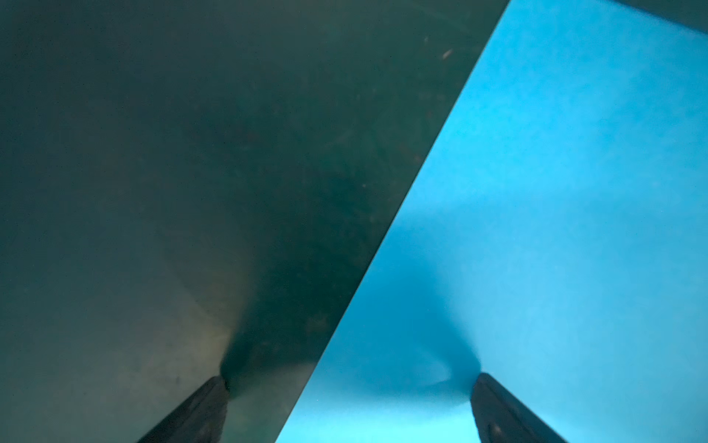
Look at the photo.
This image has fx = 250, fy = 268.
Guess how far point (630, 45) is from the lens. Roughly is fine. 3 inches.
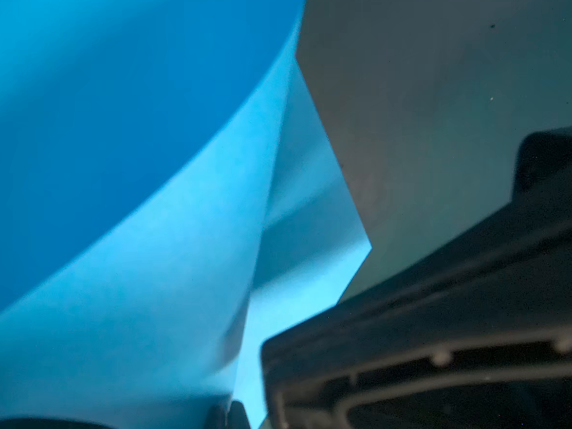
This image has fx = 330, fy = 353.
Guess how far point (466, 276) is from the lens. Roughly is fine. 3 inches.
